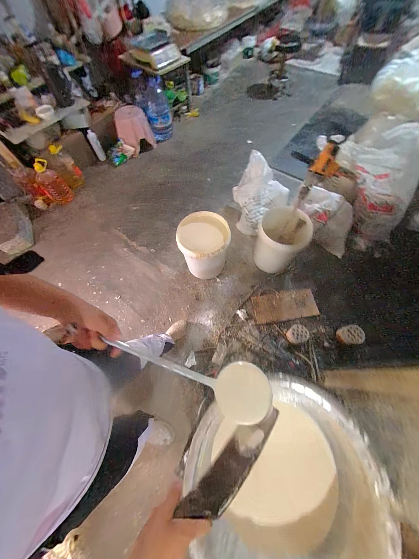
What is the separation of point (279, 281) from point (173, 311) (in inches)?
29.21

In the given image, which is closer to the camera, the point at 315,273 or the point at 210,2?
the point at 315,273

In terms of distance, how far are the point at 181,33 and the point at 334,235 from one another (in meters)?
2.00

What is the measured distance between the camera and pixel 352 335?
3.524 ft

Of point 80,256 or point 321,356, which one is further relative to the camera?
point 80,256

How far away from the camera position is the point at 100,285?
134.8 centimetres

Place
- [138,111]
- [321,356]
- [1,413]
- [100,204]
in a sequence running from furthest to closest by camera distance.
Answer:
1. [138,111]
2. [100,204]
3. [321,356]
4. [1,413]

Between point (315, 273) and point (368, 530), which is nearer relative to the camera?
point (368, 530)

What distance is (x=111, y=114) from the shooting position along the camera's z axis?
1.58m

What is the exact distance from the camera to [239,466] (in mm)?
341

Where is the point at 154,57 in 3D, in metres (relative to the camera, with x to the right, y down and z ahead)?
(-0.404, -1.628, 1.452)

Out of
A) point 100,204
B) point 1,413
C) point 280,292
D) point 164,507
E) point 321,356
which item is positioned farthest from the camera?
point 100,204

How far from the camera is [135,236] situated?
152.1cm

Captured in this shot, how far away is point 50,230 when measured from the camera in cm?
130.5

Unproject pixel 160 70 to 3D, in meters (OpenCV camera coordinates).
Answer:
(-0.387, -1.636, 1.547)

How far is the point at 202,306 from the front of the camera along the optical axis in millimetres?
1291

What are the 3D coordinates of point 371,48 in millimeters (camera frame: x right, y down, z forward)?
(1388, -1986, 1698)

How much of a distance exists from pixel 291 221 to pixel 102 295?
4.304 ft

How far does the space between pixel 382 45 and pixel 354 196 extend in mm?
1566

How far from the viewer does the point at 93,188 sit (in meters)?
1.43

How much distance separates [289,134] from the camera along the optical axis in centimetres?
210.8

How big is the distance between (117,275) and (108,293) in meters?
0.14

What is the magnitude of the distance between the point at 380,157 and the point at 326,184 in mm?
274
